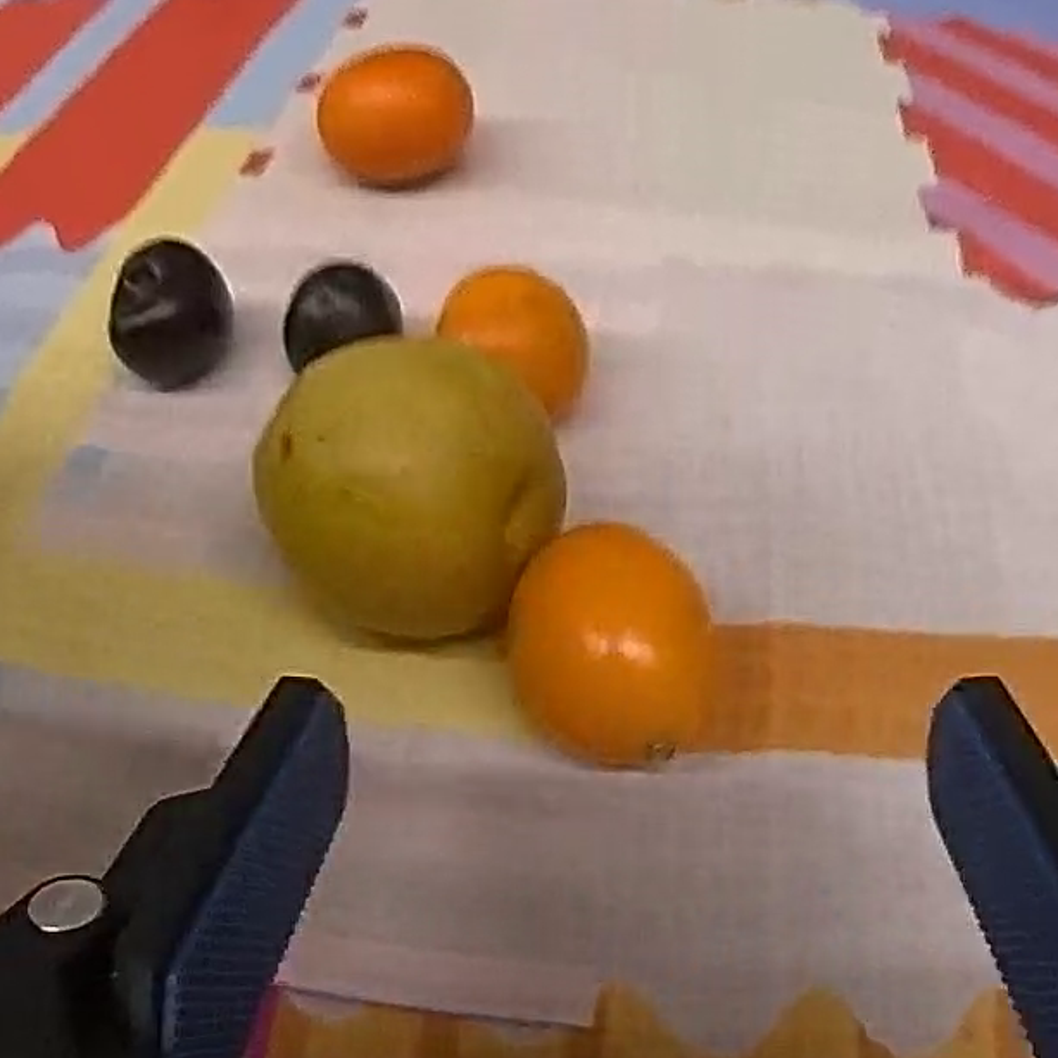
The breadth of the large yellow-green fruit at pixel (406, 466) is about 4.4 cm.
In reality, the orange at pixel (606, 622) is 3.0 cm wide.
